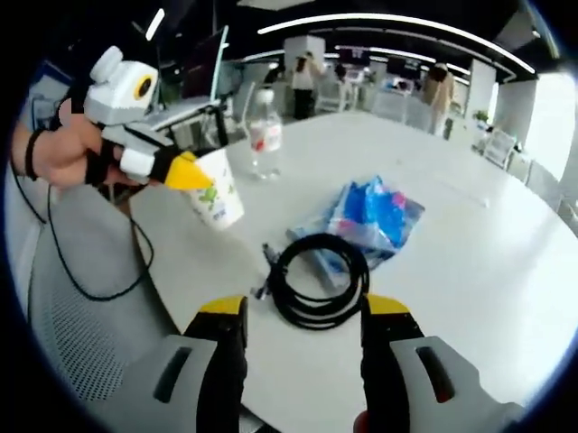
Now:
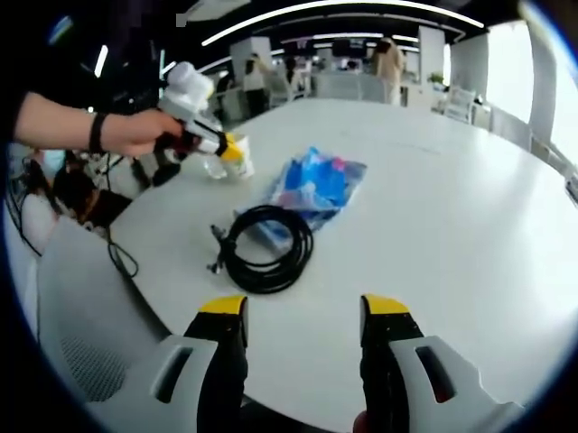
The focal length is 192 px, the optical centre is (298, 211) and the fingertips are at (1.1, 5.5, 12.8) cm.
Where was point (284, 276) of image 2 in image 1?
[334, 315]
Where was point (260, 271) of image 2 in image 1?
[309, 306]
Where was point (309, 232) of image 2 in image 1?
[366, 271]
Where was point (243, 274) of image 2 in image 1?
[290, 305]
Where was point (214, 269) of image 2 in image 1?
[259, 294]
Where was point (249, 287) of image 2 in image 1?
[295, 320]
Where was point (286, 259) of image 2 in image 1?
[340, 298]
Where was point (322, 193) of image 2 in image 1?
[382, 229]
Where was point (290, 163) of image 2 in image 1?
[349, 186]
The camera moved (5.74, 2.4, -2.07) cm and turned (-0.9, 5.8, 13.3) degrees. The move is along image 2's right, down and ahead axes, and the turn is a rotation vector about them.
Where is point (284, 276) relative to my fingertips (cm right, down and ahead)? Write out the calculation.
Match in image 1: (334, 315)
Lens distortion: too large to triangulate
Estimated depth ≈ 19.6 cm
Right of the camera ≈ -1.5 cm
Down from the camera ≈ 6.9 cm
From the fingertips = (right, down, depth) - fingertips = (-1.5, 6.9, 19.6) - (1.1, 5.5, 12.8) = (-2.6, 1.4, 6.8) cm
Between the fingers? no
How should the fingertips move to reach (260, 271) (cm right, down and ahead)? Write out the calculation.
Match in image 1: (309, 306)
Lens distortion: too large to triangulate
Estimated depth ≈ 20.0 cm
Right of the camera ≈ -4.1 cm
Down from the camera ≈ 6.6 cm
From the fingertips = (right, down, depth) - fingertips = (-4.1, 6.6, 20.0) - (1.1, 5.5, 12.8) = (-5.2, 1.1, 7.2) cm
Between the fingers? no
